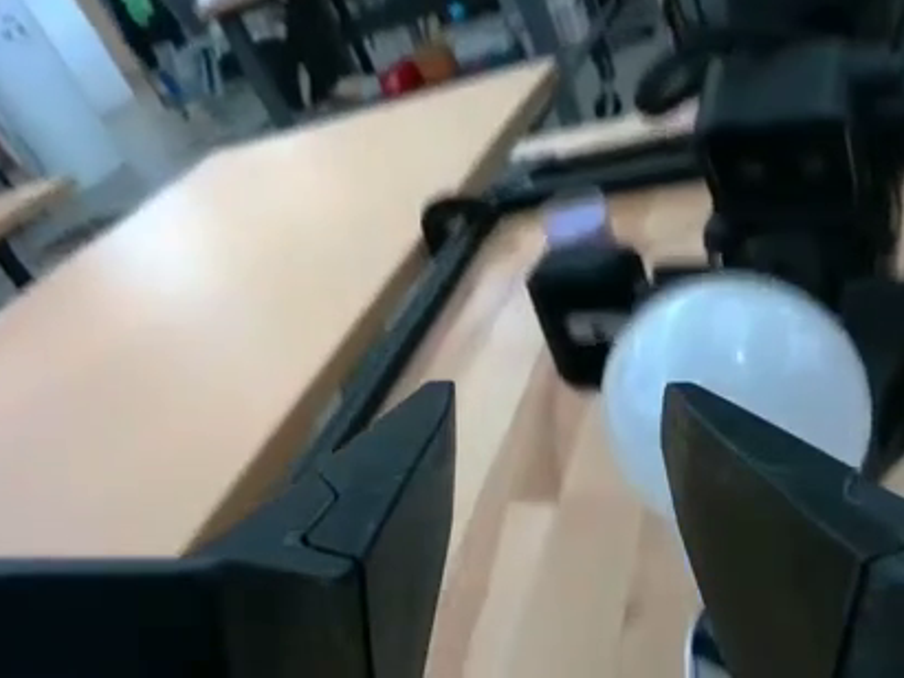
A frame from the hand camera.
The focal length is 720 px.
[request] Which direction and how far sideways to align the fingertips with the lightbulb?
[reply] Close to 0.047 m right.
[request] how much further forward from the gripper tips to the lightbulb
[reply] 0.062 m along the approach axis.
